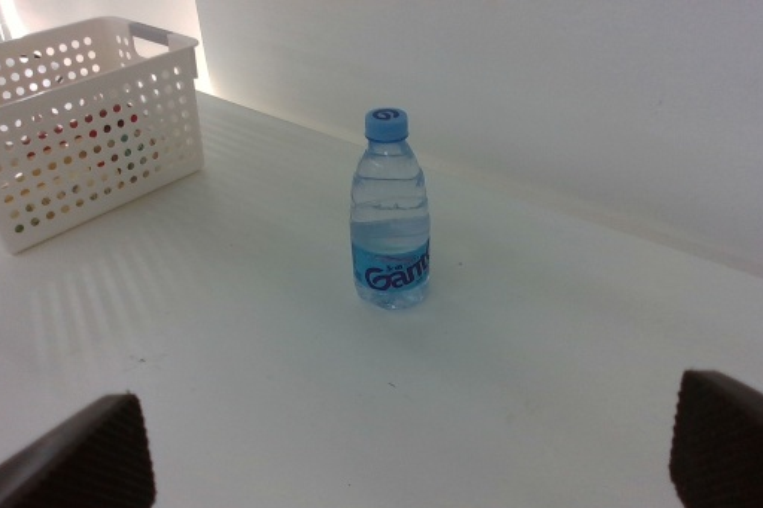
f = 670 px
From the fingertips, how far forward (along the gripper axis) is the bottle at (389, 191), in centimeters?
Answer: 40
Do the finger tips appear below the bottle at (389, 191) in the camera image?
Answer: Yes.
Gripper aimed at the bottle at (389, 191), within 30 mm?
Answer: No.
